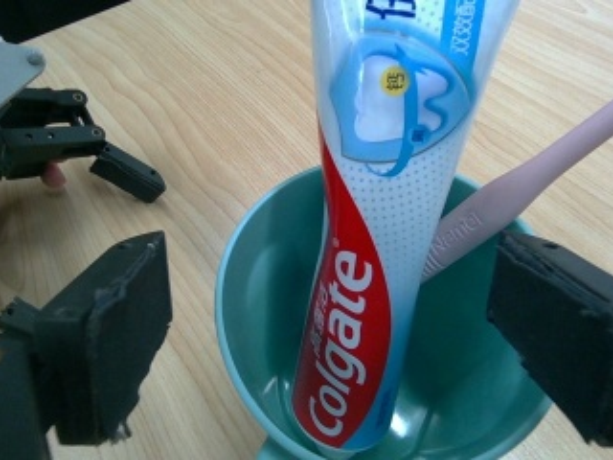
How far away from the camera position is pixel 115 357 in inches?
2.71

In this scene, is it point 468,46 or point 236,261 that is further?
point 236,261

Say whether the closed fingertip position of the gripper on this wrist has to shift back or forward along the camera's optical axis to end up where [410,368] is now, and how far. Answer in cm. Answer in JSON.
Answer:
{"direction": "forward", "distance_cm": 6.0}

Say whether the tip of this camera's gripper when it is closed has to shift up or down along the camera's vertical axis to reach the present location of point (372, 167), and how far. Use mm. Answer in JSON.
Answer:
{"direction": "up", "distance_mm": 20}

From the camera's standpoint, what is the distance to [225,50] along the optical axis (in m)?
0.340

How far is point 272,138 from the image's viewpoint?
279 millimetres

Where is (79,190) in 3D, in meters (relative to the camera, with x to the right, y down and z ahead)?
(-0.146, -0.025, 0.262)

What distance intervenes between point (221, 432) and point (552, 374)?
0.147 m

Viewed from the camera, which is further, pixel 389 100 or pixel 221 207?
pixel 221 207

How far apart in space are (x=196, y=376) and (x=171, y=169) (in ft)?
0.449

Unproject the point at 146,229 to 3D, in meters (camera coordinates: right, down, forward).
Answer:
(-0.095, -0.001, 0.243)

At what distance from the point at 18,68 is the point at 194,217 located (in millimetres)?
116

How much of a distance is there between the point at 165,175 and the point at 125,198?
2.9 cm

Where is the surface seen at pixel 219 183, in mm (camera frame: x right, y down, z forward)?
(-55, -30, 260)

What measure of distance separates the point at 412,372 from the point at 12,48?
200 mm

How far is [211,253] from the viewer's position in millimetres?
232

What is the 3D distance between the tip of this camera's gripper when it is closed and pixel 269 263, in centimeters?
3.1

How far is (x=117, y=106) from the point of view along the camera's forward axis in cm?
30.8

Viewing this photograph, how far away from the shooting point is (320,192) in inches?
5.36

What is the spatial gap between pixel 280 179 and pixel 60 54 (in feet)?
0.815

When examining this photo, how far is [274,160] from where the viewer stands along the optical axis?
0.269 metres

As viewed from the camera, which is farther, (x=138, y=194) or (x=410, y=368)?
(x=138, y=194)

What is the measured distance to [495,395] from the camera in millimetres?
118

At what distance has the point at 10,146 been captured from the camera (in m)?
0.193

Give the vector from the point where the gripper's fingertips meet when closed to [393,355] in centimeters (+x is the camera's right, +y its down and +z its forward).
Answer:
(1.8, 2.8, 0.1)

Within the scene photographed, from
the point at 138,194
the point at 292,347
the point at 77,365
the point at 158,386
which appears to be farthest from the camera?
the point at 138,194

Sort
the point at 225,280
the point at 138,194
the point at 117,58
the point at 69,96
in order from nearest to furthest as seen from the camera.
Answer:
the point at 225,280 → the point at 69,96 → the point at 138,194 → the point at 117,58
